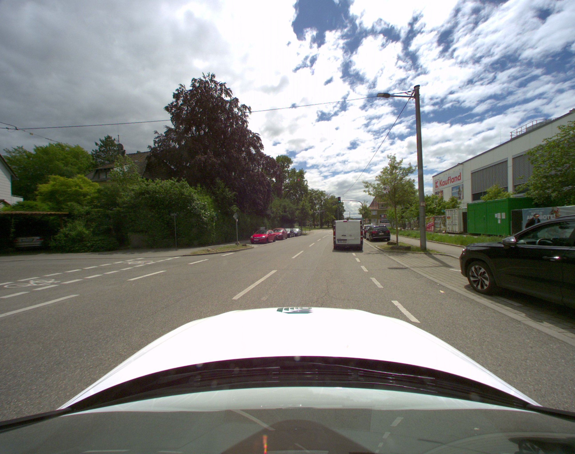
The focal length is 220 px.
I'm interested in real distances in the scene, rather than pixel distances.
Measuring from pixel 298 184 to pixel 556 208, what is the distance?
138 ft

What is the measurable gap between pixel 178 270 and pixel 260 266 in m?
3.31

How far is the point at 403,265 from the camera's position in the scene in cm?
828

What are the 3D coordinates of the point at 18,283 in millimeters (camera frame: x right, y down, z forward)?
(-9132, 1898, 7184)

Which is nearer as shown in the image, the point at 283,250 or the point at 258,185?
the point at 283,250

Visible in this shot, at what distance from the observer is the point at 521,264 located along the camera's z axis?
3.74 metres

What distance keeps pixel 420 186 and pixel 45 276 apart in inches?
673

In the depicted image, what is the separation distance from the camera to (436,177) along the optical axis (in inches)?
1828

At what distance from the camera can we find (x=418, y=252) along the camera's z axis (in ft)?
36.1

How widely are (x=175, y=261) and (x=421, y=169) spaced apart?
13.9 metres

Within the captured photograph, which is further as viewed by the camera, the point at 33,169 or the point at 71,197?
the point at 33,169

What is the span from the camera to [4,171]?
22362 millimetres

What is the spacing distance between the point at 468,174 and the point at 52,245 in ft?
166

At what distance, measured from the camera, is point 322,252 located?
41.2 ft

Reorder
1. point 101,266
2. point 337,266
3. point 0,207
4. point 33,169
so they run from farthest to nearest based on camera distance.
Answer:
point 33,169
point 0,207
point 101,266
point 337,266

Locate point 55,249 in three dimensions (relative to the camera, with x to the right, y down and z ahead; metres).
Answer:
(-17.59, 1.75, 16.00)

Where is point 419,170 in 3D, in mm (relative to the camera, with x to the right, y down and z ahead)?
(6840, -2892, 11465)

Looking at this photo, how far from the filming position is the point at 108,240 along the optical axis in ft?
51.7

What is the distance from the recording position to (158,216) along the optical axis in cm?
1837

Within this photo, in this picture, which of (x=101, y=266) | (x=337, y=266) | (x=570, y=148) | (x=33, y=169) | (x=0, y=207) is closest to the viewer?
(x=337, y=266)

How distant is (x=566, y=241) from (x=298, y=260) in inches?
305

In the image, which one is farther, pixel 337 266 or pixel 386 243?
pixel 386 243

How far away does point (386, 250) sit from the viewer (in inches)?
493
